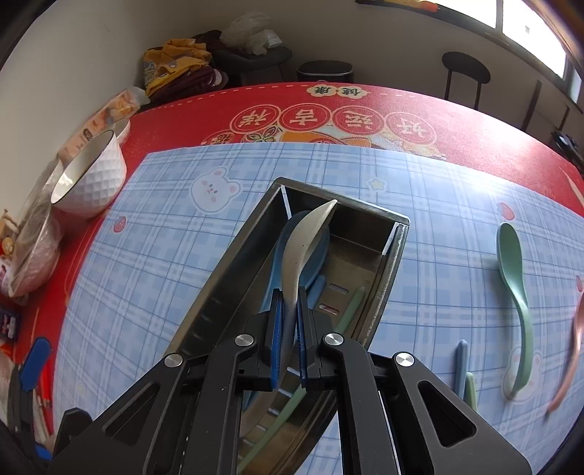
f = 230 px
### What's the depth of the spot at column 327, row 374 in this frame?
~6.4 cm

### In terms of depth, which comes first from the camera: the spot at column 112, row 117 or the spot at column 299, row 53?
The spot at column 112, row 117

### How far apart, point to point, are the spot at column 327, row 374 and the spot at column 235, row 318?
~10.3 cm

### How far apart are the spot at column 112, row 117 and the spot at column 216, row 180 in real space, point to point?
~49.9 cm

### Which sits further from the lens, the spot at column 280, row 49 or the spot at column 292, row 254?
The spot at column 280, row 49

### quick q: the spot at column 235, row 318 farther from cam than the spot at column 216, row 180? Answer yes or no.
No

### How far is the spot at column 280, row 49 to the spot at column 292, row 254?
~95.3 cm

